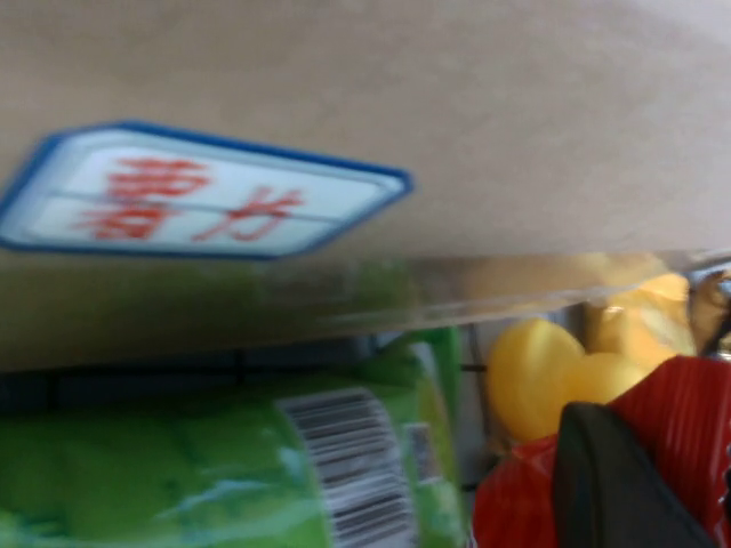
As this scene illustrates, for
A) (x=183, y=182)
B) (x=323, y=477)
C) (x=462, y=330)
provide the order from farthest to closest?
1. (x=462, y=330)
2. (x=323, y=477)
3. (x=183, y=182)

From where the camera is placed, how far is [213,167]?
61 millimetres

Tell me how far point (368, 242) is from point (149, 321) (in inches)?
1.57

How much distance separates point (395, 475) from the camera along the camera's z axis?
157mm

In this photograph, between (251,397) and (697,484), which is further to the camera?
(251,397)

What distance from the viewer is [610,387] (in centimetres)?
24.0

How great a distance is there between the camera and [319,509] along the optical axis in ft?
0.448

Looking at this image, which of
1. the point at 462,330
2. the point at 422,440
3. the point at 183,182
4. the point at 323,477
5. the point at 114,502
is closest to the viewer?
the point at 183,182

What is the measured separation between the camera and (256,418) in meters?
0.144

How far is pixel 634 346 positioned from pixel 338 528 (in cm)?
18.0

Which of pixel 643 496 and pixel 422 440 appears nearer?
pixel 643 496

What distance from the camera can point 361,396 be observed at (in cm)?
16.9

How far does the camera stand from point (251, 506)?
0.418 feet

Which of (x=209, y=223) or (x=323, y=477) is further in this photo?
(x=323, y=477)

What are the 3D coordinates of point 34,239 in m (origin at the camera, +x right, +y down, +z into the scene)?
(-0.032, -0.004, 0.068)

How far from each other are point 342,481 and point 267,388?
0.027 m

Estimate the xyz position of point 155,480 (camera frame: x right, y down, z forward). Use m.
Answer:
(-0.035, 0.034, 0.119)

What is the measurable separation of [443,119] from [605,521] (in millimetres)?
48

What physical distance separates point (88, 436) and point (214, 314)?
0.032 m

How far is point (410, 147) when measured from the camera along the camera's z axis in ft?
0.219

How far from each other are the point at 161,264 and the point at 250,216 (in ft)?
0.052

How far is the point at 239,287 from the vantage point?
0.100 meters

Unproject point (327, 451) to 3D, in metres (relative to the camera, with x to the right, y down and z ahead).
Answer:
(-0.007, 0.036, 0.147)
